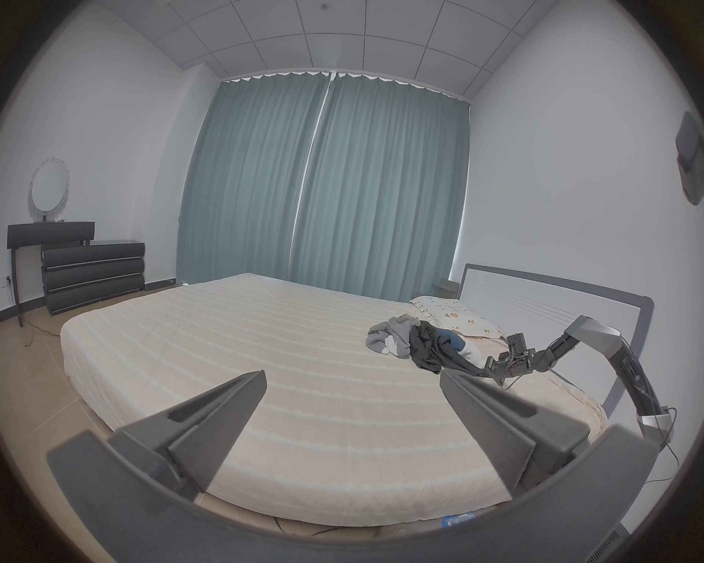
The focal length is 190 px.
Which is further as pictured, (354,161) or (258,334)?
(354,161)

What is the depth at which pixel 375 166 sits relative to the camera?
173.2 cm

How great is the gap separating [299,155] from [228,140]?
0.984 metres

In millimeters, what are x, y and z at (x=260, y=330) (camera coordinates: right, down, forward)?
(-351, 192, 681)

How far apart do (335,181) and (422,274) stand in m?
1.309

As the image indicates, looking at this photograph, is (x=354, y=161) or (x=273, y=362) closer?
(x=273, y=362)

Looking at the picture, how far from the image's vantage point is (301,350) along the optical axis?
61.7 centimetres

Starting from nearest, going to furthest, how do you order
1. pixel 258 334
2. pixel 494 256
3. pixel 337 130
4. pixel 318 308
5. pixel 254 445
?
pixel 254 445 → pixel 258 334 → pixel 318 308 → pixel 494 256 → pixel 337 130

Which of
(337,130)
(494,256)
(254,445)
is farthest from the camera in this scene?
(337,130)

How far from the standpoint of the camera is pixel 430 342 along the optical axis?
720mm

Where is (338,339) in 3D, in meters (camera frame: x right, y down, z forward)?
(-0.047, 0.236, 0.748)

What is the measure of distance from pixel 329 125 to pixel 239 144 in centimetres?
105.2

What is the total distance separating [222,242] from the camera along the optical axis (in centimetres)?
187.1

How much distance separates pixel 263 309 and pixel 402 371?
2.288 feet

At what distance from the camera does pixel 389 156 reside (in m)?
1.710

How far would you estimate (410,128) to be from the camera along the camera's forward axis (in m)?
1.650

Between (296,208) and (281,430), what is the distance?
187.1 cm

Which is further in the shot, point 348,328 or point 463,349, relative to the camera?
point 348,328

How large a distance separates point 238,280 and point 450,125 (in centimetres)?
267.4

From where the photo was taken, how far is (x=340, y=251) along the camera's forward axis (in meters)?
1.875

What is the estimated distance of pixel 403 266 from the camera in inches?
74.62

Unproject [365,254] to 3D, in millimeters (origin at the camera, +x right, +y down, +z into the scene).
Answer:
(147, -259, 1876)

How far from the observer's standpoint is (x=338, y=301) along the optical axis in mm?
1322
